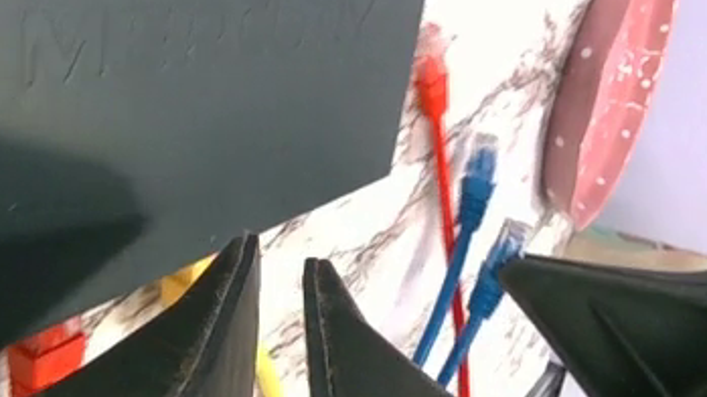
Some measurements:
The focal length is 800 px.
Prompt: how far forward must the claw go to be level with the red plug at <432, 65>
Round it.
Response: 14 centimeters.

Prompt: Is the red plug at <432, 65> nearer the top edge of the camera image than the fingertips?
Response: Yes.

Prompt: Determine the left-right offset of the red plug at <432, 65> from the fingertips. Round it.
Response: 5 centimeters to the right.

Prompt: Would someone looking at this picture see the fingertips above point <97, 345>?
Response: Yes.

